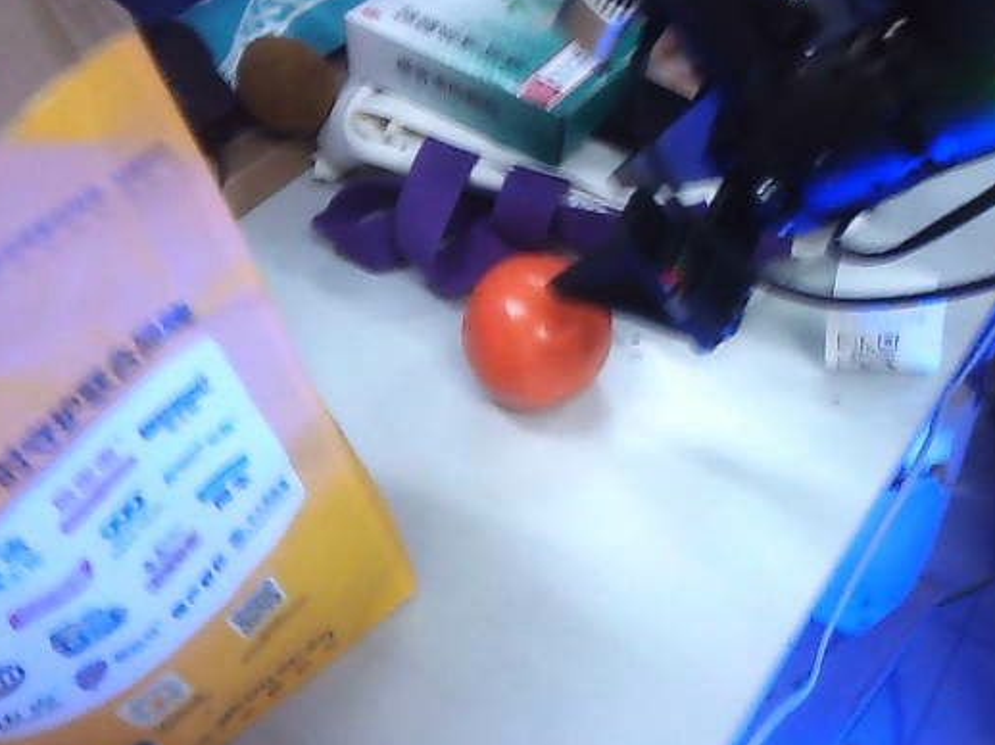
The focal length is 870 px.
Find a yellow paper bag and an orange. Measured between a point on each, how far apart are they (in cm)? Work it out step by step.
Yellow paper bag: at (131, 502), depth ≈ 23.7 cm
Orange: at (536, 333), depth ≈ 41.8 cm
Offset across the image ≈ 11.8 cm
Depth offset = 41.8 − 23.7 = 18.1 cm
Distance = √(offset across the image² + depth offset²) = √(11.8² + 18.1²) = 21.6 cm
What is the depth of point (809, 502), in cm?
42.6
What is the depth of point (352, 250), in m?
0.531
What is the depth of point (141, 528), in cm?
24.3
